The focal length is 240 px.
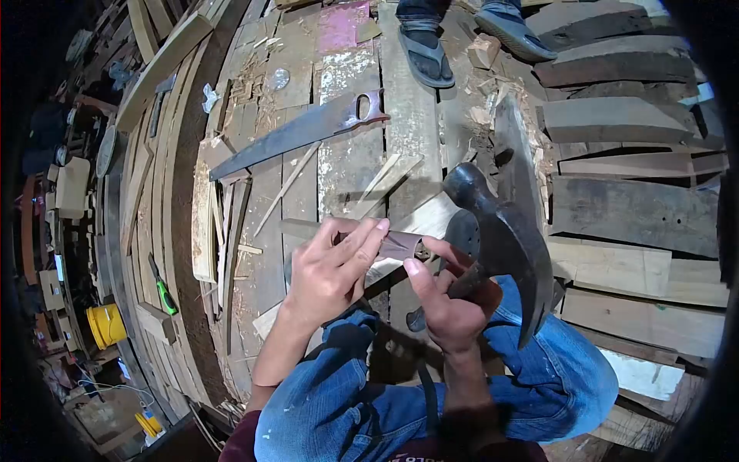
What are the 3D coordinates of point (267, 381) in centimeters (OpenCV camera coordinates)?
(-16.2, 22.9, 27.5)

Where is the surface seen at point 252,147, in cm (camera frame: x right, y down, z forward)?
(-35.7, -23.7, 59.3)

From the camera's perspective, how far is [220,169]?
1.956ft

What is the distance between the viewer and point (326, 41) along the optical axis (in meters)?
0.59

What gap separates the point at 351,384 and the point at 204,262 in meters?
0.63

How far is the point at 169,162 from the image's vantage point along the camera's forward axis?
533mm

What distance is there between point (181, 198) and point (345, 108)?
23.36 inches

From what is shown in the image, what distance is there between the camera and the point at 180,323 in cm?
54.3

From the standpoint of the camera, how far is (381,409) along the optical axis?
0.930ft

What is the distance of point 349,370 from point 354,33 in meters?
0.89

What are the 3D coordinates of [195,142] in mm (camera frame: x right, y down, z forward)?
(-619, -299, 604)

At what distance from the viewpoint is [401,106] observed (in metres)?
0.57

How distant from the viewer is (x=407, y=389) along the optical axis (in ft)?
1.35

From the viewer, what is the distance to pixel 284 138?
59.2 cm

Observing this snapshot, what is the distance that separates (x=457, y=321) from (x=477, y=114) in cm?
55.3

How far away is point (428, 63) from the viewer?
20.14 inches

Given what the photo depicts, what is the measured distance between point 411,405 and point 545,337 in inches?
10.23
